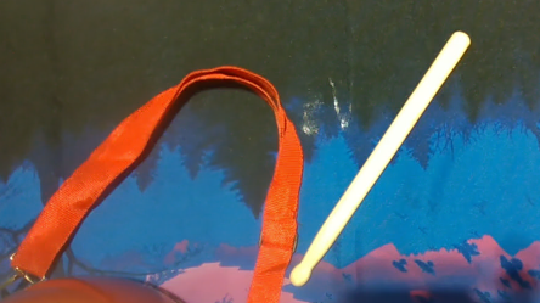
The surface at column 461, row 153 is 0.0 cm above the work surface.
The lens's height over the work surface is 42.4 cm.
